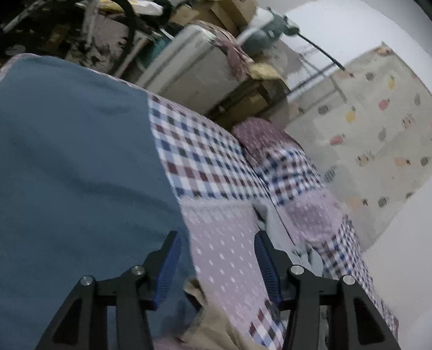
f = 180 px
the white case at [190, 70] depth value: 0.774 m
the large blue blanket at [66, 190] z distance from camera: 0.118 m
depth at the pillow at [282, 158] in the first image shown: 0.713 m
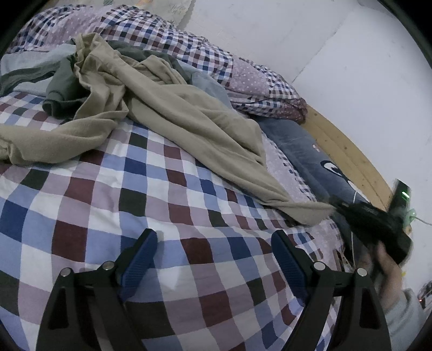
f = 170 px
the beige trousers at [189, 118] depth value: 0.237 m
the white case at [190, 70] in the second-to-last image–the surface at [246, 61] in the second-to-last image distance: 0.317 m
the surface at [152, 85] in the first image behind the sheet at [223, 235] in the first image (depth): 0.552 m
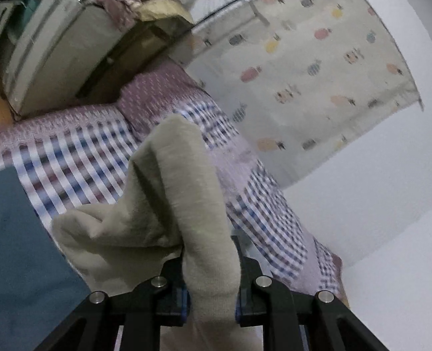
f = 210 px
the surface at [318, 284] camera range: 1.047 m
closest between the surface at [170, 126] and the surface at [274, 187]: The surface at [170, 126]
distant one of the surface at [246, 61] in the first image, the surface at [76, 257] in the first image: The surface at [246, 61] in the first image
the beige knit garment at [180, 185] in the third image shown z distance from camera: 0.080 m
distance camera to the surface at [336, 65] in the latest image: 1.023 m
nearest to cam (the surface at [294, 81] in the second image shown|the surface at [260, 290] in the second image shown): The surface at [260, 290] in the second image shown
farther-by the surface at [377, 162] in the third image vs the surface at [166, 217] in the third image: 1.061 m
